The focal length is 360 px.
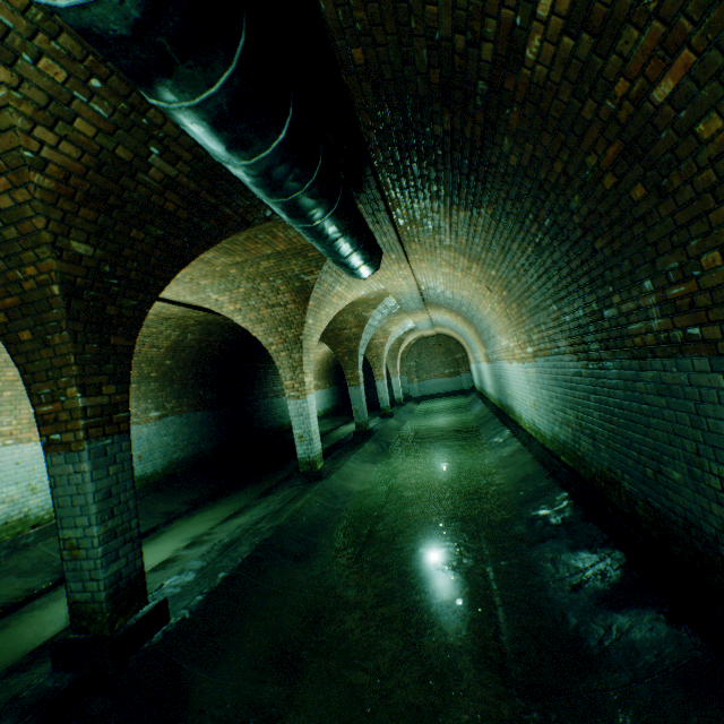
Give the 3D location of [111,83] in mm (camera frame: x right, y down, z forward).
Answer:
(-1648, -1834, 2381)

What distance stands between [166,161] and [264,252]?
3009 millimetres

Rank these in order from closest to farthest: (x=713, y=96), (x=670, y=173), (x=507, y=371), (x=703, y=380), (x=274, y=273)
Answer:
(x=713, y=96)
(x=670, y=173)
(x=703, y=380)
(x=274, y=273)
(x=507, y=371)

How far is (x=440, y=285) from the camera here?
9844 mm

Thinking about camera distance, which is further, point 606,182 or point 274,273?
point 274,273

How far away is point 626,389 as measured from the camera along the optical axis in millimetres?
3137

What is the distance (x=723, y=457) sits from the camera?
2.12 metres

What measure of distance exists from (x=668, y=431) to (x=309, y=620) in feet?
12.1

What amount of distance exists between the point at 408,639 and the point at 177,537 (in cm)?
568

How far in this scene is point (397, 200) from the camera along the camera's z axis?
496 cm

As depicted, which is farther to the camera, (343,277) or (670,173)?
(343,277)

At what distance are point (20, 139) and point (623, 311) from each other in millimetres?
4380

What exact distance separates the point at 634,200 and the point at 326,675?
14.3ft

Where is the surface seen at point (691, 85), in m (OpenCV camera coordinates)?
(1.44, -1.21, 1.59)

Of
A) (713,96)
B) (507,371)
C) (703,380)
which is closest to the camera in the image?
(713,96)

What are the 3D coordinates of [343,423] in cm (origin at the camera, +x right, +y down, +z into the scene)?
(-112, 371, 2181)

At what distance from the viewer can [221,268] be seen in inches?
253

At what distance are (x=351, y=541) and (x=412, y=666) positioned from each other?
2397 millimetres

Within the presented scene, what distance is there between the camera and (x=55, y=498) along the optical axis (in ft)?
10.5

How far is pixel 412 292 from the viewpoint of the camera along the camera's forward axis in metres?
10.5

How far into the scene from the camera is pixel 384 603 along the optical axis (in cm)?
401

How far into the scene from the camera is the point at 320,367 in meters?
23.1
